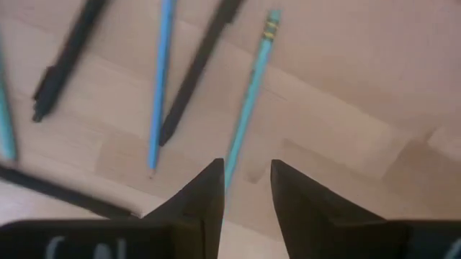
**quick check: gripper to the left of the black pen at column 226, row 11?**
no

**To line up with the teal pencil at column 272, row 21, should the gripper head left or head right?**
right

